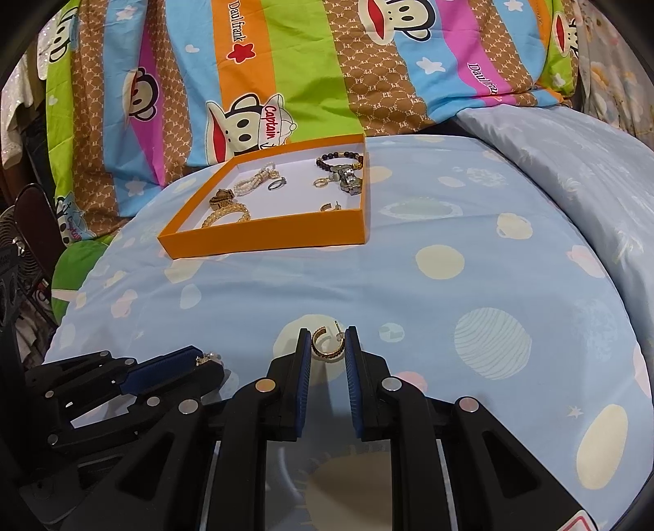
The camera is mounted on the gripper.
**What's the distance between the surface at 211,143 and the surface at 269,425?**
604 millimeters

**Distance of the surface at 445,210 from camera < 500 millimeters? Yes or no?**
yes

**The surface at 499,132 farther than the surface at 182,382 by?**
156 millimeters

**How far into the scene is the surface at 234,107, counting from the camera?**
444 millimeters

